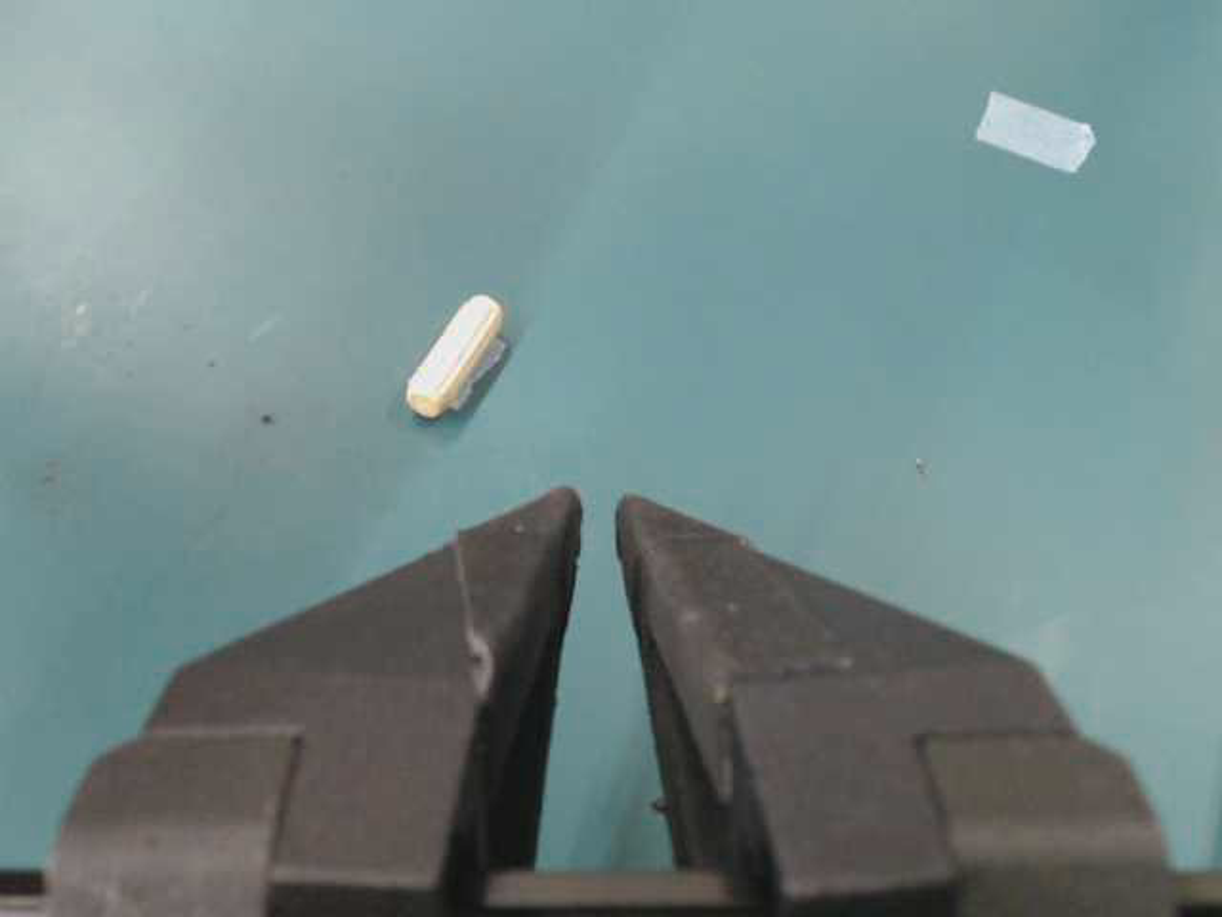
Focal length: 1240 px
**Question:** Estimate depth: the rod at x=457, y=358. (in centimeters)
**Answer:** I'd estimate 21.2 centimeters.

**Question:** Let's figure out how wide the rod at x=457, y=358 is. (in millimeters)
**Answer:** About 11 millimeters, judging by the image.

